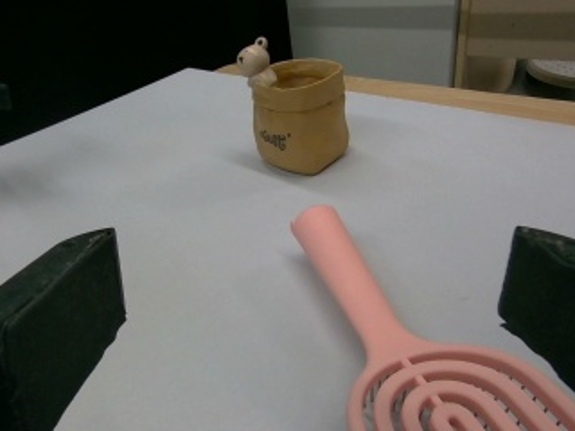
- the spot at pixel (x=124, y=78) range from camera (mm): 933
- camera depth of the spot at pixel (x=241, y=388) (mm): 185
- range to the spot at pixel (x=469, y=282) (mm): 216
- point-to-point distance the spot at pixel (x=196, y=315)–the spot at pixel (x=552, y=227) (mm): 221
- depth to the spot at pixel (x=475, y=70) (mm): 1495
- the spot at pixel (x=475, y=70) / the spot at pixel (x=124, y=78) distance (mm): 1258
